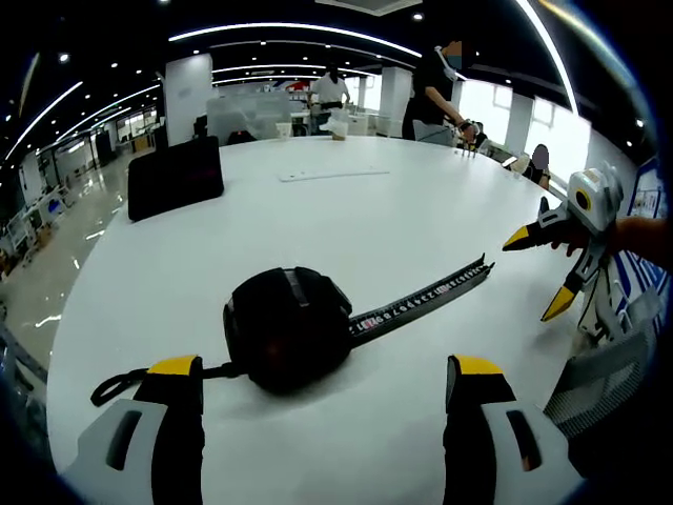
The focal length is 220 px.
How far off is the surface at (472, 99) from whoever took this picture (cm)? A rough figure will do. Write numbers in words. three hundred sixty-six centimetres
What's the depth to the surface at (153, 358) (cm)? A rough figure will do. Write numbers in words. fifteen centimetres
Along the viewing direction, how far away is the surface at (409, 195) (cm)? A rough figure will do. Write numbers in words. forty-eight centimetres
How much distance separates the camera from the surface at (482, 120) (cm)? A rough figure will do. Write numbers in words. three hundred sixty-eight centimetres
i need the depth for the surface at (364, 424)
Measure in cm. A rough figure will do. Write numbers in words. fourteen centimetres
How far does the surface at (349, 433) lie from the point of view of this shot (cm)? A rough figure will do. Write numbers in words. thirteen centimetres
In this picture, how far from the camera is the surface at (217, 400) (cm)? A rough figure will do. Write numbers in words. fourteen centimetres
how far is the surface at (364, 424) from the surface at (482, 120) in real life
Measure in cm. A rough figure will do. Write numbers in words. six hundred nine centimetres
